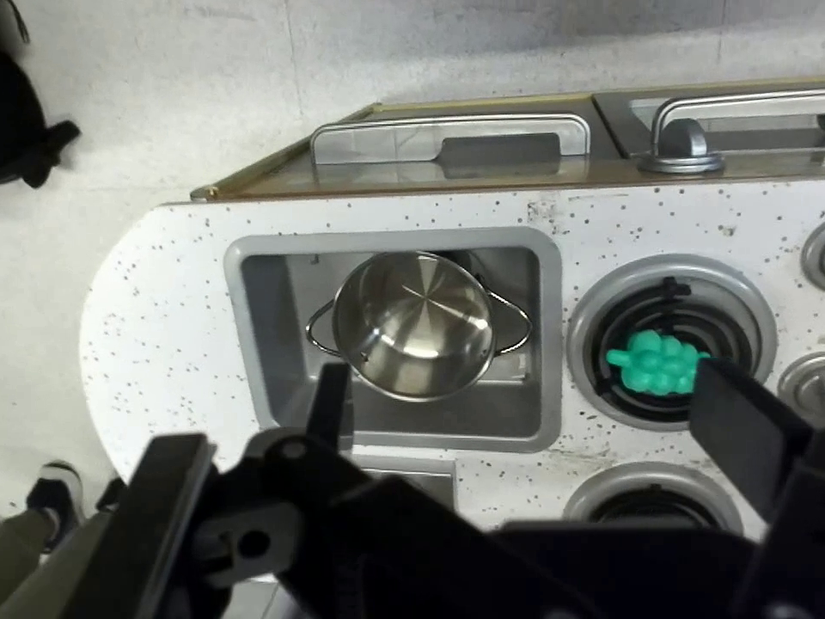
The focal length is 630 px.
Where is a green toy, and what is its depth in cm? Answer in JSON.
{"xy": [651, 365], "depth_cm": 40.2}
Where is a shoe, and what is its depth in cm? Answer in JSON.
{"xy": [53, 503], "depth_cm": 158.9}
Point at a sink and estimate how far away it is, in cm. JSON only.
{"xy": [548, 343], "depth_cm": 46.8}
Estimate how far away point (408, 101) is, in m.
0.998
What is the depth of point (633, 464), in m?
0.506
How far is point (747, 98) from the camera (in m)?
0.503
